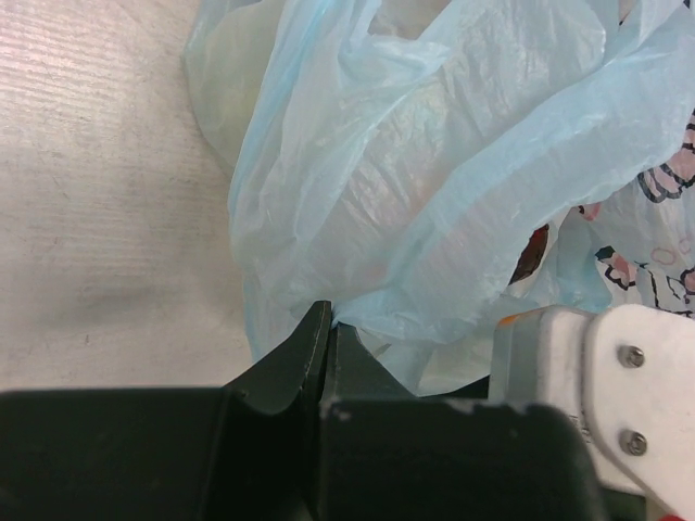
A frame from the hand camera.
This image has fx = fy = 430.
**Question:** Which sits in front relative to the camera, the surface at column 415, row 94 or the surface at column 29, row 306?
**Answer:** the surface at column 415, row 94

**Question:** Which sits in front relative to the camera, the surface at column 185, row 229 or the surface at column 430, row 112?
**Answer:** the surface at column 430, row 112

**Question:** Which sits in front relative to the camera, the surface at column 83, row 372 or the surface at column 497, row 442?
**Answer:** the surface at column 497, row 442

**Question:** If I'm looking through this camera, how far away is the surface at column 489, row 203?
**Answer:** approximately 0.133 m

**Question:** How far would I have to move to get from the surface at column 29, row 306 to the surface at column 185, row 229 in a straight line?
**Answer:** approximately 0.069 m

